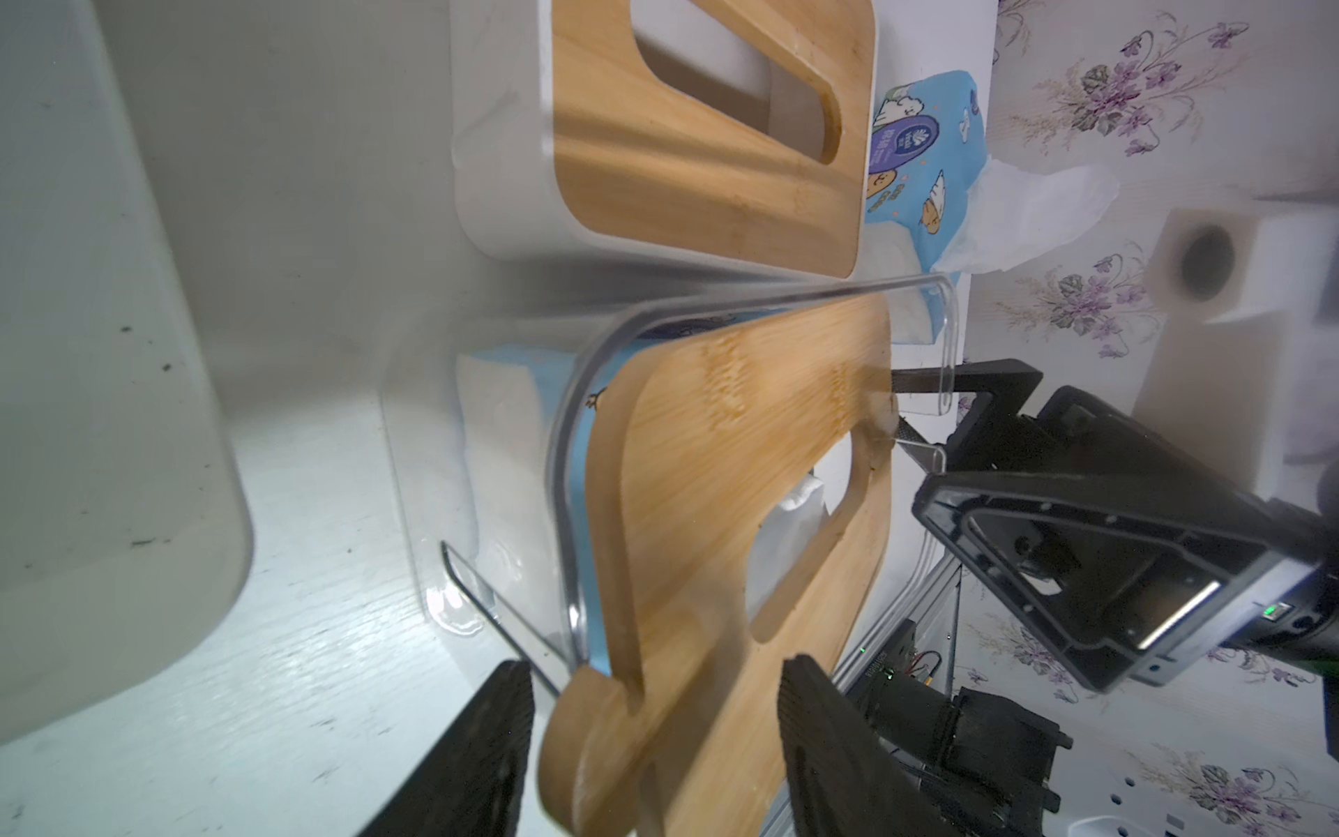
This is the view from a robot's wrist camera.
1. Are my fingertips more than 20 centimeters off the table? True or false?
False
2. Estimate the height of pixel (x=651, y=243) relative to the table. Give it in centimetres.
5.7 centimeters
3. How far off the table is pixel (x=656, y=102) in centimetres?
5.7 centimeters
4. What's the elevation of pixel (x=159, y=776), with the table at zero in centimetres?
0.0 centimeters
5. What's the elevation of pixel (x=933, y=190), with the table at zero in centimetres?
6.2 centimeters
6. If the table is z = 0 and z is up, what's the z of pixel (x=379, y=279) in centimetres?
0.0 centimeters
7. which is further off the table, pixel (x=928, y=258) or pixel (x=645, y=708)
Pixel (x=645, y=708)
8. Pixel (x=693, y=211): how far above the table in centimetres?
5.7 centimeters
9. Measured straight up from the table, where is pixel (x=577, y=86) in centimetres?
5.6 centimeters
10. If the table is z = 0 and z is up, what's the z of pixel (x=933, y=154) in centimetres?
5.8 centimeters
